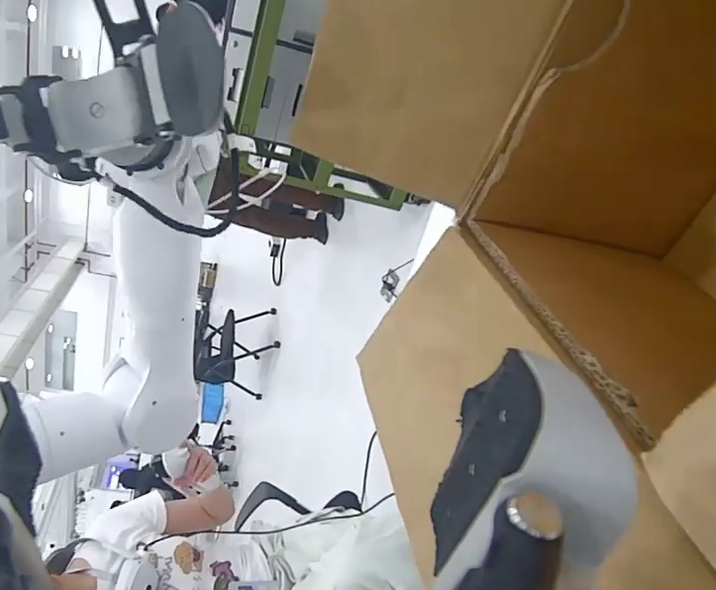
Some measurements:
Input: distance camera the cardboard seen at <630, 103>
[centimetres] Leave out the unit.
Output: 27
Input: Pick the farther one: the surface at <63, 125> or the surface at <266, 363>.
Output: surface at <266, 363>
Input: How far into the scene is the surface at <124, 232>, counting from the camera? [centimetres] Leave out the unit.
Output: 37
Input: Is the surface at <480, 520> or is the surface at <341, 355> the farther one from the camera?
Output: surface at <341, 355>
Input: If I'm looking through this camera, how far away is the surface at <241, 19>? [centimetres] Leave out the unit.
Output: 175
